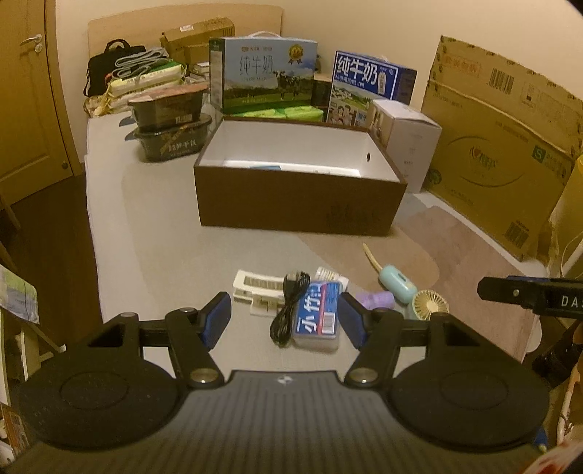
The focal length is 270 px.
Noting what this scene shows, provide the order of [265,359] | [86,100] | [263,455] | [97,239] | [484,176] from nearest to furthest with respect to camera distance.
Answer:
[263,455], [265,359], [97,239], [484,176], [86,100]

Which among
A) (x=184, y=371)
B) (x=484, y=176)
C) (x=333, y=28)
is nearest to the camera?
(x=184, y=371)

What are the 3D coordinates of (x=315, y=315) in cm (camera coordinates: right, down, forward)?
(3.6, 10.1, 31.1)

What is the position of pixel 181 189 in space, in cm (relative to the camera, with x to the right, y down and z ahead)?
(-21.6, -8.7, 53.9)

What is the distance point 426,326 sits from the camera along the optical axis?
8.5 centimetres

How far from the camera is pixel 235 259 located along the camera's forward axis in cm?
41.4

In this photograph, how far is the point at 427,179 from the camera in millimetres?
628

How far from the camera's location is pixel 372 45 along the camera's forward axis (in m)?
1.125

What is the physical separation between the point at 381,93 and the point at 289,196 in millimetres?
424

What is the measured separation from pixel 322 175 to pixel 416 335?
13.11 inches

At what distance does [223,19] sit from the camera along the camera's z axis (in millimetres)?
1237

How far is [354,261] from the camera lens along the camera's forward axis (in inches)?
17.02

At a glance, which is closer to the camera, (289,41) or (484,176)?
(484,176)

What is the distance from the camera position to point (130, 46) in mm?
1106

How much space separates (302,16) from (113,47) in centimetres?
121.3

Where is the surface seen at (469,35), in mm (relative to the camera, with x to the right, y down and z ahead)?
(747, -785, 680)

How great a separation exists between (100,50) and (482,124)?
1769mm

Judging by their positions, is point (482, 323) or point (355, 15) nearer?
point (482, 323)

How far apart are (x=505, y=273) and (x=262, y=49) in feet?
2.497

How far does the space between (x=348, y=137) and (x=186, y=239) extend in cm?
42.3

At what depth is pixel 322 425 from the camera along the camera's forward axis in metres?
0.044

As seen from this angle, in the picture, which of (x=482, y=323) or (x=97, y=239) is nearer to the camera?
(x=482, y=323)

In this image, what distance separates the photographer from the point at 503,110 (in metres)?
0.386
